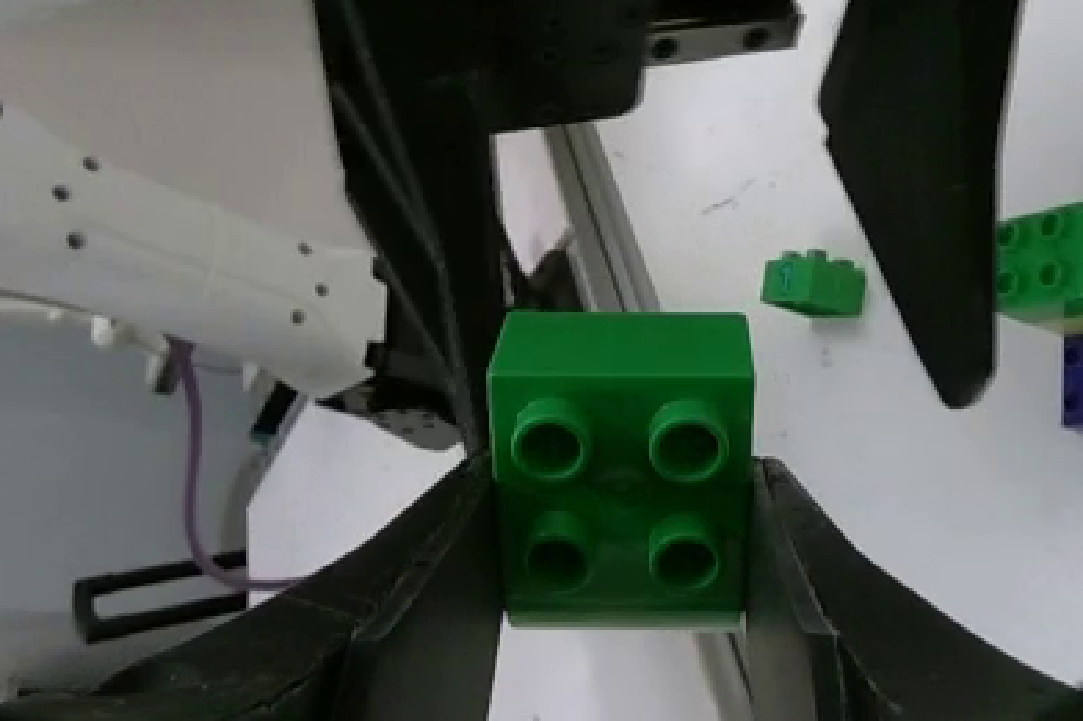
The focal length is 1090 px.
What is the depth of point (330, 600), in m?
0.092
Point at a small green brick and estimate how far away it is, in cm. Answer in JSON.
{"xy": [623, 412], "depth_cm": 12.8}
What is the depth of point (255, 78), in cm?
76.6
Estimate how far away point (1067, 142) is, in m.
0.402
